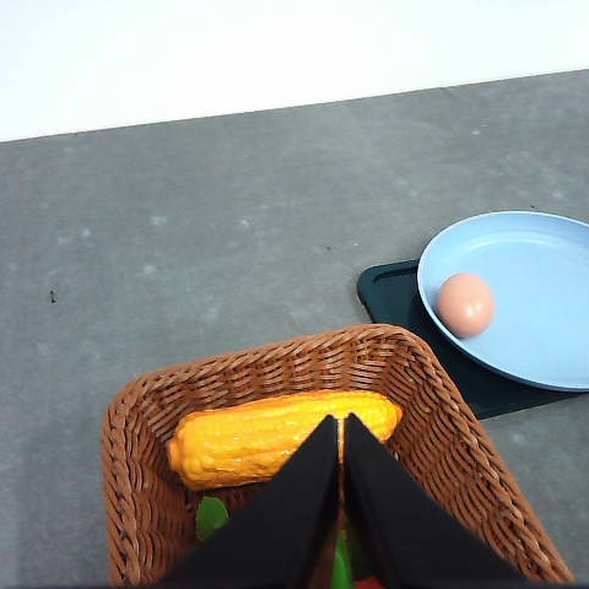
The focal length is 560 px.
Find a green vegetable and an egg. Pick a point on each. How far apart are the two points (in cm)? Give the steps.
Green vegetable: at (211, 514), depth ≈ 26.6 cm
Egg: at (464, 300), depth ≈ 42.9 cm
Offset in the image plane ≈ 18.4 cm
Depth offset = 42.9 - 26.6 = 16.3 cm
Straight-line distance = √(offset in the image plane² + depth offset²) = √(18.4² + 16.3²) = 24.6 cm
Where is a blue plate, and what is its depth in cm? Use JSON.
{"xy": [587, 318], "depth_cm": 46.9}
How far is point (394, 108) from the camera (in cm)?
75.7
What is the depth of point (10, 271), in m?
0.485
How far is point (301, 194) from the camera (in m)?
0.595
